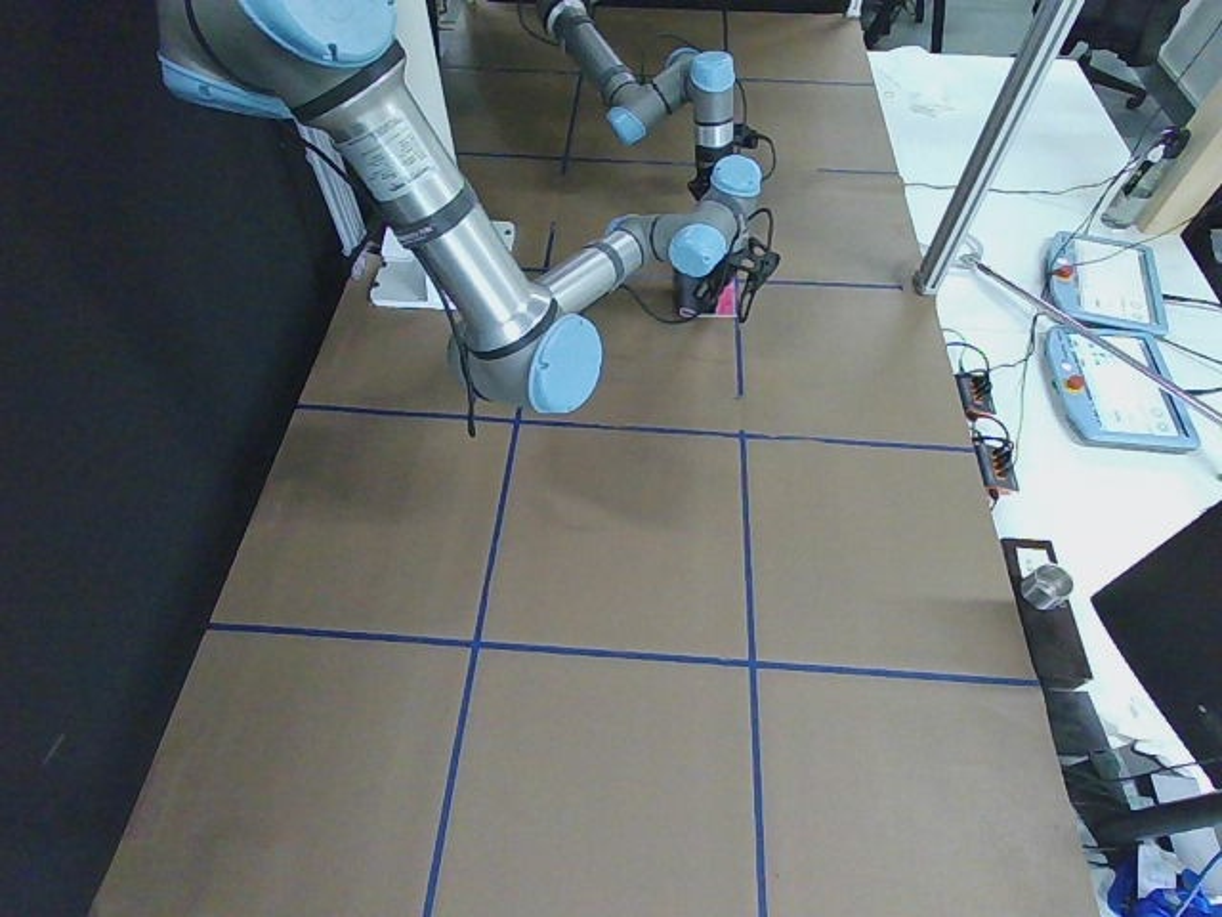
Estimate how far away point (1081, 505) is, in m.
1.272
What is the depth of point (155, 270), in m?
0.970
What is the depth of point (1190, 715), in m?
0.889
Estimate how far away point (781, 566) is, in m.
1.093
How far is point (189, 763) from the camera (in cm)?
92.8
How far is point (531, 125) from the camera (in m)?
1.787
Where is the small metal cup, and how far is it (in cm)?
(1049, 587), 108.0 cm
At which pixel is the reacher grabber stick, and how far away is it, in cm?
(970, 251), 164.9 cm
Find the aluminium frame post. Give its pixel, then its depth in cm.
(1045, 37), 102.6 cm
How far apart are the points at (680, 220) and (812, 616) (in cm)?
63.0
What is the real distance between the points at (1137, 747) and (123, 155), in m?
1.595
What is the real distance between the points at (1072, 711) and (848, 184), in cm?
117.9
